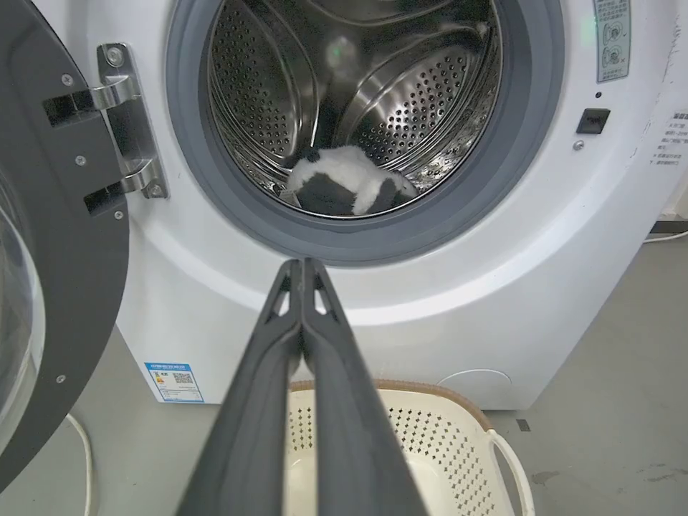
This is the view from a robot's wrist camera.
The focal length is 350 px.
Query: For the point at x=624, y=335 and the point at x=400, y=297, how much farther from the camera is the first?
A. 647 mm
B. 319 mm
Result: B.
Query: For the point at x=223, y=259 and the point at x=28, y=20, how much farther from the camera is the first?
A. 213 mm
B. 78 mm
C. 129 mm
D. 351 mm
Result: A.
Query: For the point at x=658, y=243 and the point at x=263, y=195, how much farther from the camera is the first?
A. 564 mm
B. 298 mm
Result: A.
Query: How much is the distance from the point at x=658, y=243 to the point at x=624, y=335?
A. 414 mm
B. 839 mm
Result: A.
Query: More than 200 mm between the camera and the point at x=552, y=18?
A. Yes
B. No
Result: A.
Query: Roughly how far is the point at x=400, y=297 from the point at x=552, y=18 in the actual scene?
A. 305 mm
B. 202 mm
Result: A.
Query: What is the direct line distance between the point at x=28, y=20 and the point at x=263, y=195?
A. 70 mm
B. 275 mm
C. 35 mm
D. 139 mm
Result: B.
